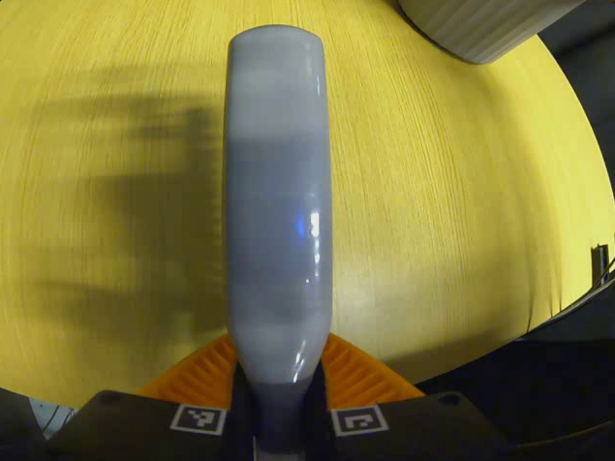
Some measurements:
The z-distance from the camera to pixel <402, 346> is 19.7 centimeters.
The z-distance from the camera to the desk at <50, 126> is 13.3 centimeters.
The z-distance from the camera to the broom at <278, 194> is 9.2 centimeters.
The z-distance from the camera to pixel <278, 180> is 9.2 centimeters.
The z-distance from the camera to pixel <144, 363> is 14.7 centimeters.
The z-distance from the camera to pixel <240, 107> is 9.1 centimeters.
